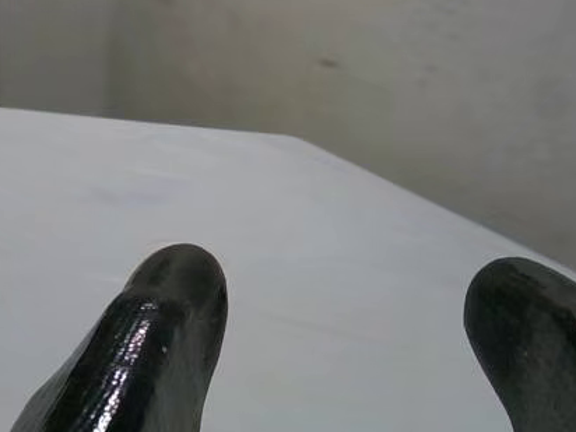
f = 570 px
pixel (129,217) range from camera	18 inches
pixel (189,259) → pixel (450,101) length	33 inches
nearest to cam (pixel (441,46)|pixel (537,325))	Pixel (537,325)
depth at pixel (216,330)	4 inches
